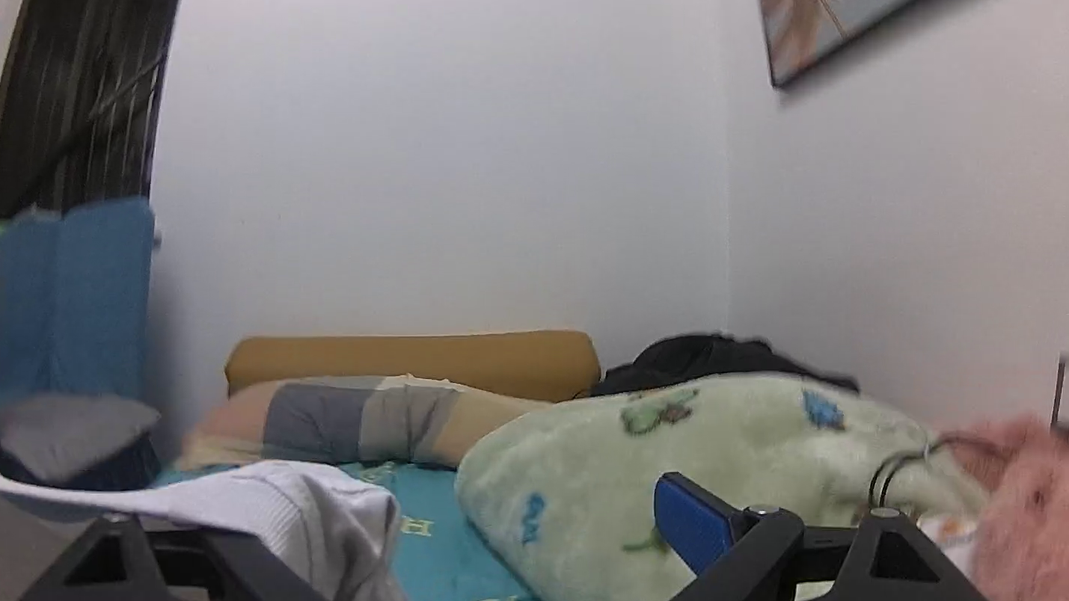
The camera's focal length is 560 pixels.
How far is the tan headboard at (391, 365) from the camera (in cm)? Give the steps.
Physical size ≈ 84.2 cm
Edges: (226, 365), (598, 365)
Size in the image = 598 - 226 = 372 px
Distance = focal length × physical size / size in the image = 560 × 84.2 / 372 = 126.8 cm
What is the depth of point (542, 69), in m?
1.27
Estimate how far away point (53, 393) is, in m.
1.05
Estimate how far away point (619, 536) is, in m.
0.41
